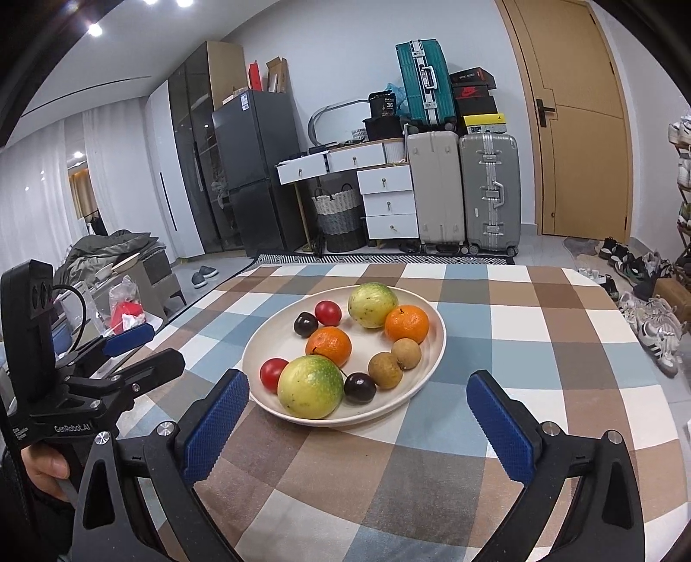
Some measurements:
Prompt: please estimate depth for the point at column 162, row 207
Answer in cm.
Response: 254.9 centimeters

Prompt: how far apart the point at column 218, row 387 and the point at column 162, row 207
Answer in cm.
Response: 367.7 centimeters

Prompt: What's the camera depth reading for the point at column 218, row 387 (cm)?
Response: 9.0 centimeters

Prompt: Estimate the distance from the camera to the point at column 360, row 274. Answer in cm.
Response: 42.7 centimeters

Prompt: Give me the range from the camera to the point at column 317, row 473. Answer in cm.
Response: 15.3 centimeters

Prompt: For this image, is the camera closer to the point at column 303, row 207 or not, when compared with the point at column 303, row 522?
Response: No

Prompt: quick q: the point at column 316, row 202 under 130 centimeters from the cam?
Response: No

